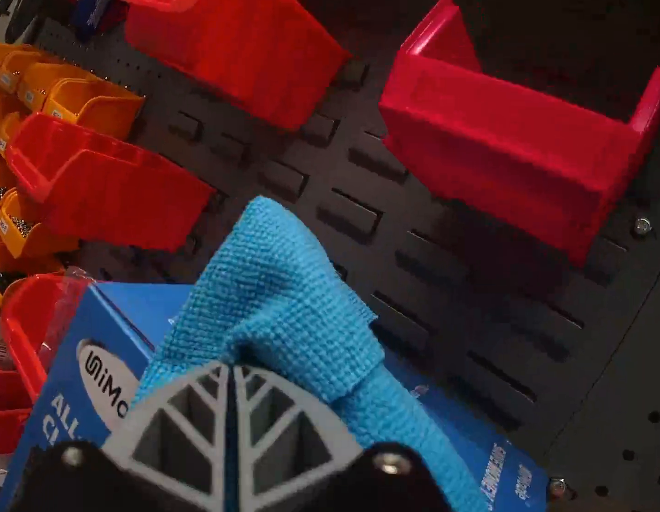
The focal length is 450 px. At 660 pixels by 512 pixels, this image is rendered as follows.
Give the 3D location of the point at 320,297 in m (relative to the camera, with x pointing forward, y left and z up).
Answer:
(0.118, 0.002, -0.011)

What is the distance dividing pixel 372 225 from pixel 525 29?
17.2 cm

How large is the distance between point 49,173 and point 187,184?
0.12m

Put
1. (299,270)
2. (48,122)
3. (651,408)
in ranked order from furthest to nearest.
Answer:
(48,122) > (651,408) > (299,270)

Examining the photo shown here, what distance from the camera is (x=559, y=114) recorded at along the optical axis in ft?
0.55

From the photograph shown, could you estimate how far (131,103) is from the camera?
0.47 meters

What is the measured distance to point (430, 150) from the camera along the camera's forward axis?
0.21 meters

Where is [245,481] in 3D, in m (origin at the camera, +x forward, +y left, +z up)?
(0.077, 0.014, -0.040)

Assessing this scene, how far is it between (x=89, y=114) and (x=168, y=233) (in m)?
0.17

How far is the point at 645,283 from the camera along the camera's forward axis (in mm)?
261

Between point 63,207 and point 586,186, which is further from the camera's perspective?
point 63,207

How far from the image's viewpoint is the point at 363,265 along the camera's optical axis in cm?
33.9

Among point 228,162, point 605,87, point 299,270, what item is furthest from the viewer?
point 228,162

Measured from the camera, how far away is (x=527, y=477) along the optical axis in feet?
0.75

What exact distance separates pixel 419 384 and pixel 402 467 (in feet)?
0.69

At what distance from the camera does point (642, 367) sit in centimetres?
25.5

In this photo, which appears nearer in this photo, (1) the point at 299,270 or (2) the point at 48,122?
(1) the point at 299,270

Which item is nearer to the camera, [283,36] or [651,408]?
[651,408]

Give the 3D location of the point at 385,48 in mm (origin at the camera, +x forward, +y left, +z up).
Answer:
(358, -47, 165)

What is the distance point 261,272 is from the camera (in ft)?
0.39

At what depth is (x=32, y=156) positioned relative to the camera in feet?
1.10

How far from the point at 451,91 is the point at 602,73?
0.549 ft

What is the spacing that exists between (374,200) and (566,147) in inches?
7.29
